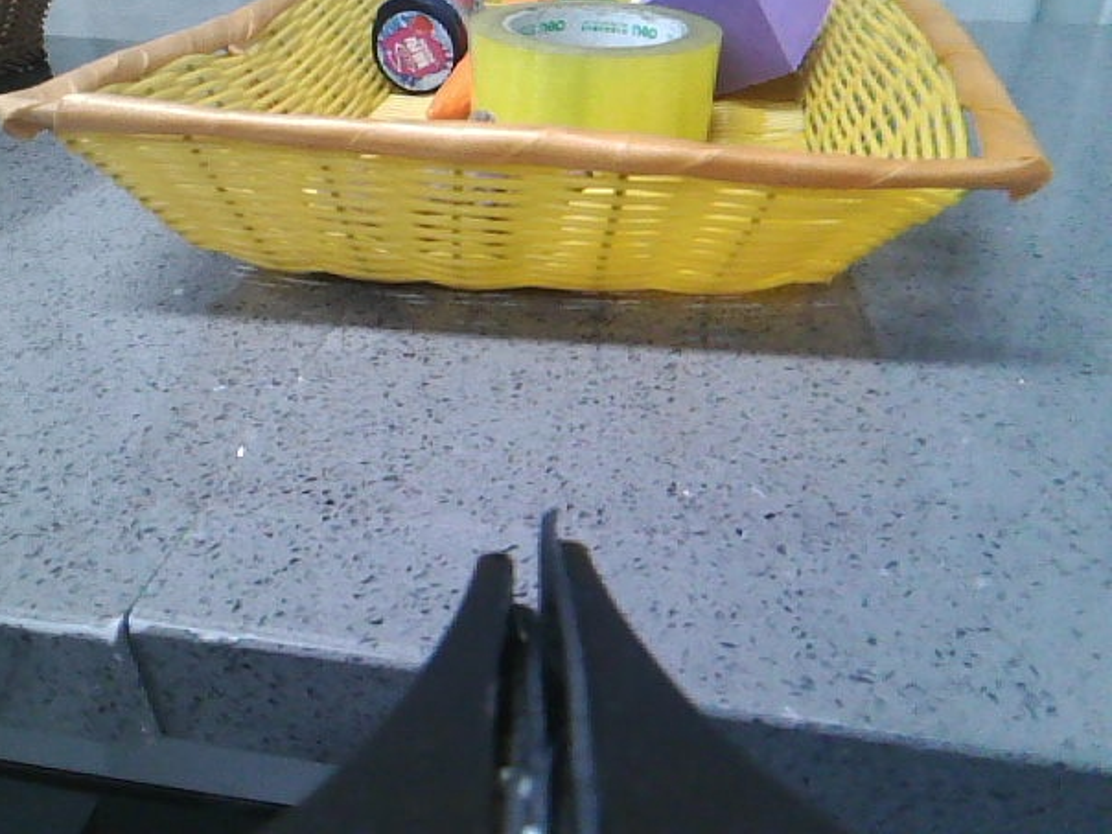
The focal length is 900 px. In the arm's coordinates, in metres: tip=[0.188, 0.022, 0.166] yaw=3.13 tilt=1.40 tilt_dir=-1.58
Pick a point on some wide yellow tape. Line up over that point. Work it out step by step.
Wide yellow tape: at (597, 65)
Spot straight below the gripper: below the picture
Gap right in the picture: about 0.028 m
Gap up in the picture: about 0.285 m
Picture right, in the arm's axes = (cos(yaw), sin(yaw)) = (cos(3.13), sin(3.13)) = (-1.000, 0.012)
Picture up, in the arm's axes = (-sin(yaw), cos(yaw)) = (-0.012, -1.000)
Move = gap right * picture right + gap up * picture up = 0.028 * (-1.000, 0.012) + 0.285 * (-0.012, -1.000) = (-0.031, -0.285) m
Goal = tip + move = (0.188, 0.022) + (-0.031, -0.285) = (0.157, -0.263) m
Length of the move = sqrt((-0.031)^2 + (-0.285)^2) = 0.287 m
Lined up to begin with (within 0.02 m)? 0.287 >= 0.02, so no
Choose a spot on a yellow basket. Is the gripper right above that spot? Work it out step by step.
Yellow basket: at (488, 199)
Spot straight below the gripper: below the picture
Gap right in the picture: about -0.012 m
Gap up in the picture: about 0.168 m
Picture right, in the arm's axes = (cos(yaw), sin(yaw)) = (cos(3.13), sin(3.13)) = (-1.000, 0.012)
Picture up, in the arm's axes = (-sin(yaw), cos(yaw)) = (-0.012, -1.000)
Move = gap right * picture right + gap up * picture up = -0.012 * (-1.000, 0.012) + 0.168 * (-0.012, -1.000) = (0.010, -0.168) m
Goal = tip + move = (0.188, 0.022) + (0.010, -0.168) = (0.198, -0.146) m
Length of the move = sqrt(0.010^2 + (-0.168)^2) = 0.168 m
Lined up (within 0.02 m)? 0.168 >= 0.02, so no
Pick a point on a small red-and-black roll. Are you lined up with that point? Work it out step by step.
Small red-and-black roll: at (417, 39)
Spot straight below the gripper: below the picture
Gap right in the picture: about -0.056 m
Gap up in the picture: about 0.401 m
Picture right, in the arm's axes = (cos(yaw), sin(yaw)) = (cos(3.13), sin(3.13)) = (-1.000, 0.012)
Picture up, in the arm's axes = (-sin(yaw), cos(yaw)) = (-0.012, -1.000)
Move = gap right * picture right + gap up * picture up = -0.056 * (-1.000, 0.012) + 0.401 * (-0.012, -1.000) = (0.051, -0.402) m
Goal = tip + move = (0.188, 0.022) + (0.051, -0.402) = (0.239, -0.380) m
Length of the move = sqrt(0.051^2 + (-0.402)^2) = 0.405 m
Lined up (within 0.02 m)? 0.405 >= 0.02, so no
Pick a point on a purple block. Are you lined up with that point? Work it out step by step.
Purple block: at (744, 6)
Spot straight below the gripper: below the picture
Gap right in the picture: about 0.099 m
Gap up in the picture: about 0.355 m
Picture right, in the arm's axes = (cos(yaw), sin(yaw)) = (cos(3.13), sin(3.13)) = (-1.000, 0.012)
Picture up, in the arm's axes = (-sin(yaw), cos(yaw)) = (-0.012, -1.000)
Move = gap right * picture right + gap up * picture up = 0.099 * (-1.000, 0.012) + 0.355 * (-0.012, -1.000) = (-0.103, -0.354) m
Goal = tip + move = (0.188, 0.022) + (-0.103, -0.354) = (0.085, -0.332) m
Length of the move = sqrt((-0.103)^2 + (-0.354)^2) = 0.369 m
Lined up (within 0.02 m)? 0.369 >= 0.02, so no
